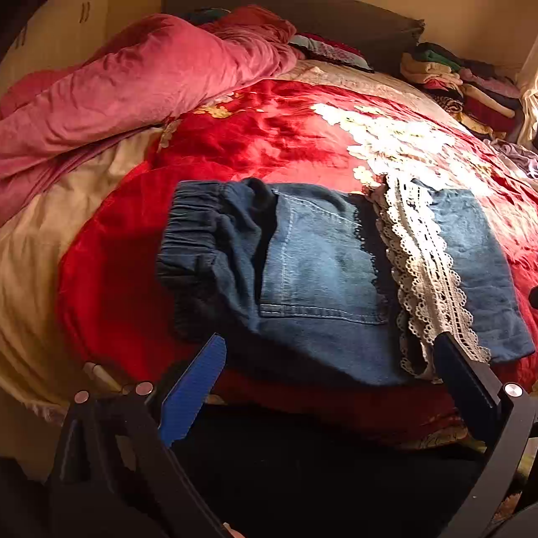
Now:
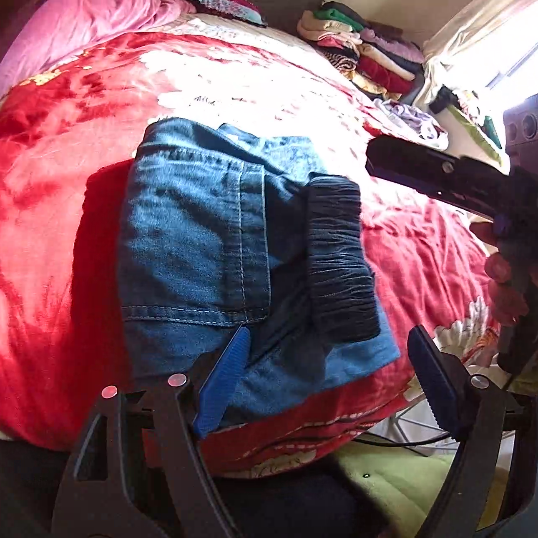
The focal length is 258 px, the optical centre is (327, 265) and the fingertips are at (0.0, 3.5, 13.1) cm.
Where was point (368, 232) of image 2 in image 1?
[511, 265]
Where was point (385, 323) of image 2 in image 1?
[527, 329]
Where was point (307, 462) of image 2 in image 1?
[460, 439]
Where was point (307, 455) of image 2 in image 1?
[461, 432]
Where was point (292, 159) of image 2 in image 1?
[464, 209]
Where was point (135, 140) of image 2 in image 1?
[352, 184]
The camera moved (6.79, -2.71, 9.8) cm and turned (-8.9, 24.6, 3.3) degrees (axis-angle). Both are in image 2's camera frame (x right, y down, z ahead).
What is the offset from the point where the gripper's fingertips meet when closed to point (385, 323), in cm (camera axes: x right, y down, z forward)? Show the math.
In image 1: (527, 329)
Lens distortion: too large to triangulate
Depth ≈ 20.6 cm
Right of the camera ≈ 4.8 cm
Down from the camera ≈ 4.8 cm
Offset = (right, down, depth) - fingertips = (4.8, 4.8, 20.6) - (0.0, 3.5, 13.1) = (4.8, 1.3, 7.5) cm
Between the fingers? no
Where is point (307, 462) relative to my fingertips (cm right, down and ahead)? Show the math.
In image 1: (460, 439)
Lens distortion: large, but it mostly cancels out here
Without the rotation = (460, 439) rotated by (8.9, -24.6, -3.3) degrees = (341, 367)
Shift in y = 367 - 462 = -95 px
Pixels from centre = 367 - 265 = 102 px
Depth = (focal length × move down - pixels from centre × move ahead) / shift = (258 × (-2.71) - 102 × 9.8) / (-95) = (-699.18 - 999.6) / (-95) = -1698.78 / (-95) = 17.9 cm
Right of the camera ≈ -1.7 cm
Down from the camera ≈ 17.5 cm
Offset = (right, down, depth) - fingertips = (-1.7, 17.5, 17.9) - (0.0, 3.5, 13.1) = (-1.7, 14.0, 4.8) cm
Between the fingers? no
